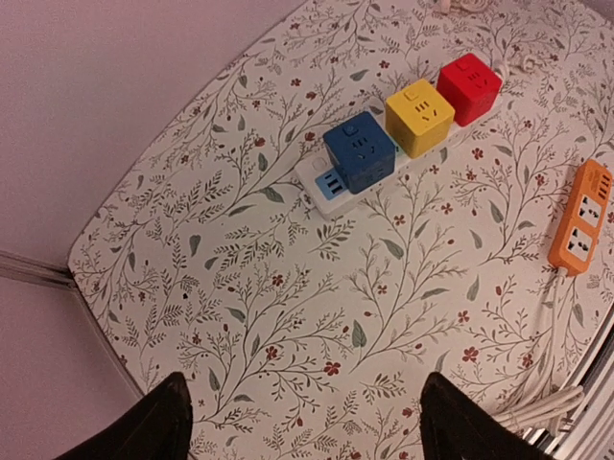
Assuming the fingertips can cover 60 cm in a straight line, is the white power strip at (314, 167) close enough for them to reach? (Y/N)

Y

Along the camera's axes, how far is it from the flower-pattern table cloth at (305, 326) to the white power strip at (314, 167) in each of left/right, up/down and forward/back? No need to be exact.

Right 1 cm, then up 19 cm, then forward 2 cm

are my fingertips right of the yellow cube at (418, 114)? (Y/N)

N

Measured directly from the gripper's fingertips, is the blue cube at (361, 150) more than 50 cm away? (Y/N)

N

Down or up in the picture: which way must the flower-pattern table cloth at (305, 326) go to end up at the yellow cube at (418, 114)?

Up

